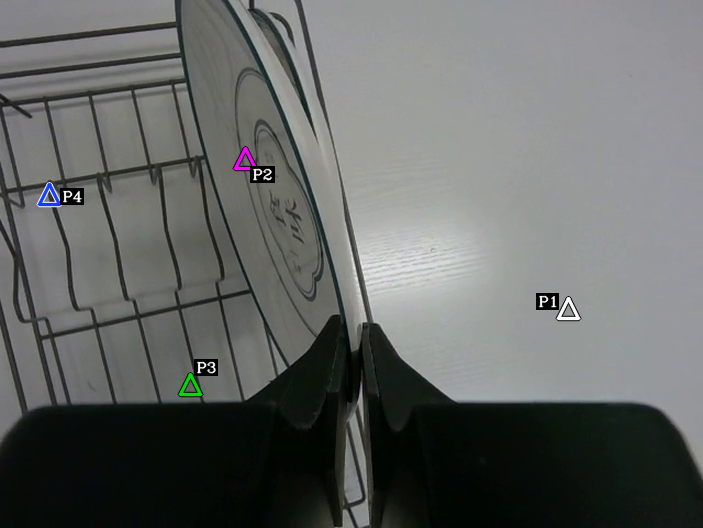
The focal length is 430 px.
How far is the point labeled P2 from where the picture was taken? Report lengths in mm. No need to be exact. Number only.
185
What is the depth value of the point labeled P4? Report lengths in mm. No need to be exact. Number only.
329
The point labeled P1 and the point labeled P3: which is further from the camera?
point labeled P1
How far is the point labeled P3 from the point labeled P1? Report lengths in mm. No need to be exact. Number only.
350
